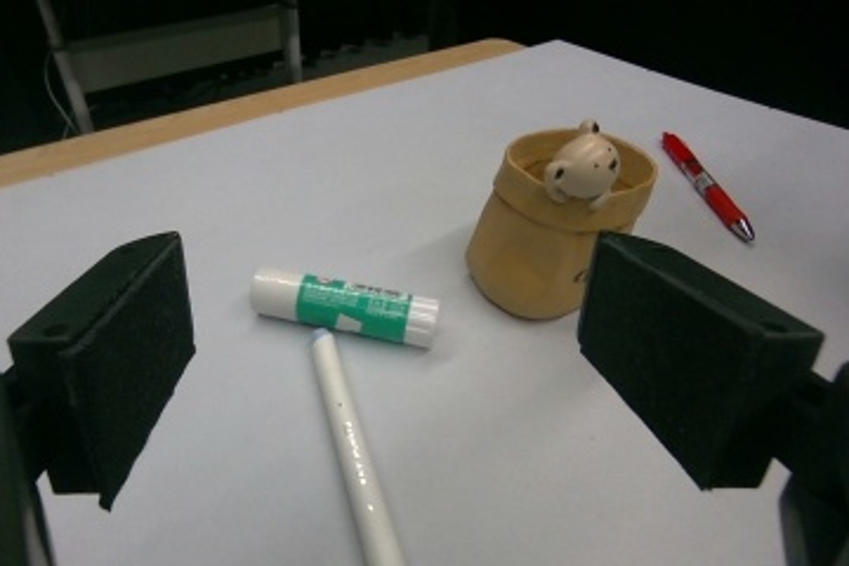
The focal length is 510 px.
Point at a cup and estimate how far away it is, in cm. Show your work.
Location: (545, 237)
Edges: (499, 308), (600, 135)
Size in pixels = sqrt((600 - 499)**2 + (308 - 135)**2) = 200 px
Actual size ~ 10.0 cm
Distance from the camera = focal length * actual size / size in pixels = 510 * 10.0 / 200 = 25.5 cm
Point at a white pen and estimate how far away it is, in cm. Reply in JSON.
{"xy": [357, 453], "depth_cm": 21.1}
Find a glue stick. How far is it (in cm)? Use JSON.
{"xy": [343, 307], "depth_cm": 25.7}
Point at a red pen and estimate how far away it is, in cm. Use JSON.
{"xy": [708, 185], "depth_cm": 36.8}
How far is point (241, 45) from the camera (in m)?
1.75
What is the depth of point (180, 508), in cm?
20.1
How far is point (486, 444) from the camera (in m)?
0.22
